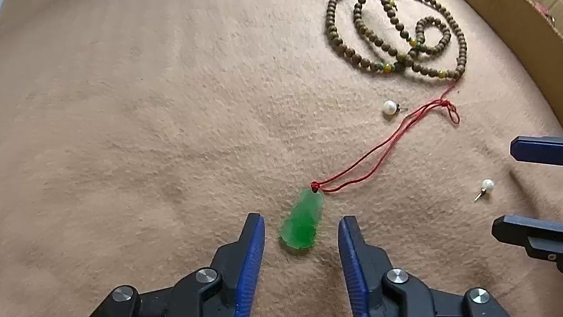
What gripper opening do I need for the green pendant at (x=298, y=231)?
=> 1.4 cm wide.
